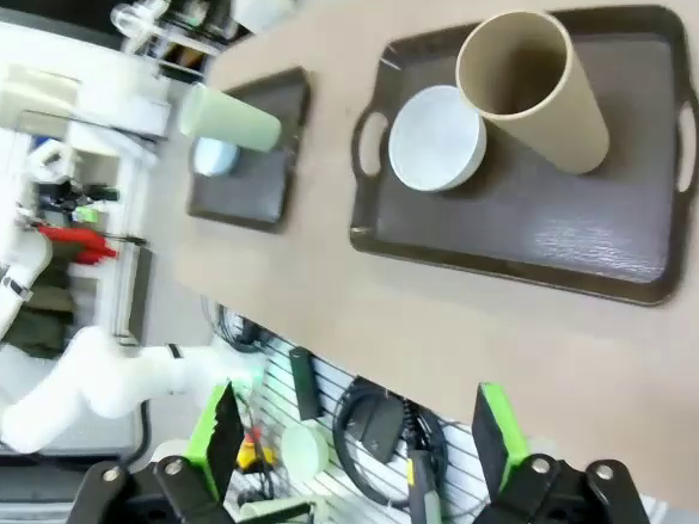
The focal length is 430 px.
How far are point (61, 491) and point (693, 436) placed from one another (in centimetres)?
536.1

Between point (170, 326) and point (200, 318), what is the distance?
0.59m

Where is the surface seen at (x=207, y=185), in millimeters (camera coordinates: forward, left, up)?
(917, 315, 170)

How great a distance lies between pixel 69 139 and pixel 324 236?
145.55 inches

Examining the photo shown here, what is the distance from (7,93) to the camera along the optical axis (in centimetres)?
267.2

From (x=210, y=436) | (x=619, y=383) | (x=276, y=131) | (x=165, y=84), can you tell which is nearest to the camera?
(x=210, y=436)

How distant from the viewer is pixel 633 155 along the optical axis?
327mm

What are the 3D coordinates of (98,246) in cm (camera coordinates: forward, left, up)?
(352.0, 229.7, 15.2)

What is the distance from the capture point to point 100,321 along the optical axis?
3.77 metres

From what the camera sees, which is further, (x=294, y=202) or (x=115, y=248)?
(x=115, y=248)

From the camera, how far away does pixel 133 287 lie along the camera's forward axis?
381.7cm

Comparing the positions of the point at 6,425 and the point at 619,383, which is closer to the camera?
the point at 619,383

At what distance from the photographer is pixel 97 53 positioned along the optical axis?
314.7cm

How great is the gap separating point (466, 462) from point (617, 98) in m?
0.51

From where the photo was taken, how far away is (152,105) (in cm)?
363.2

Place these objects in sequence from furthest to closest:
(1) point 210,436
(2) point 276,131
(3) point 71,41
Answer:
(3) point 71,41 > (2) point 276,131 > (1) point 210,436

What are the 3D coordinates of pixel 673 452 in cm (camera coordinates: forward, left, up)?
(27.0, -27.7, -16.1)

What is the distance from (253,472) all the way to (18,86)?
12.411 feet

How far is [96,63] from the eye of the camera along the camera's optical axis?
317.1 cm

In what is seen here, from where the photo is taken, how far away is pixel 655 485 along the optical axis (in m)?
0.27

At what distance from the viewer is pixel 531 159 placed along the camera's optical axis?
1.324 ft

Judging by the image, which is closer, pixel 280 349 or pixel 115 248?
pixel 280 349

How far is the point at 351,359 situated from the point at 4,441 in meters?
0.70
